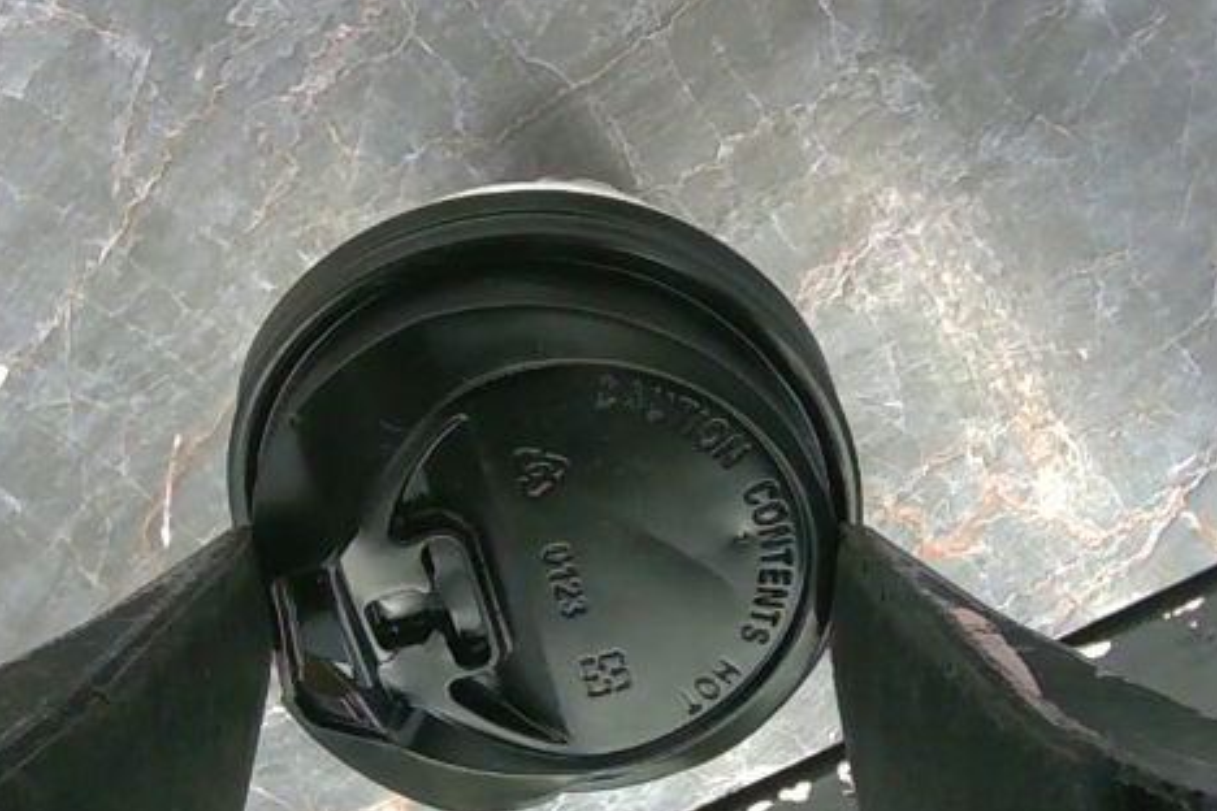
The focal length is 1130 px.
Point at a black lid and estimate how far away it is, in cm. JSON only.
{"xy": [549, 479], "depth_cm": 13.6}
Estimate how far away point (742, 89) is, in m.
0.26
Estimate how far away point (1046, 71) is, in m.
0.26
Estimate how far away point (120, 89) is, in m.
0.27
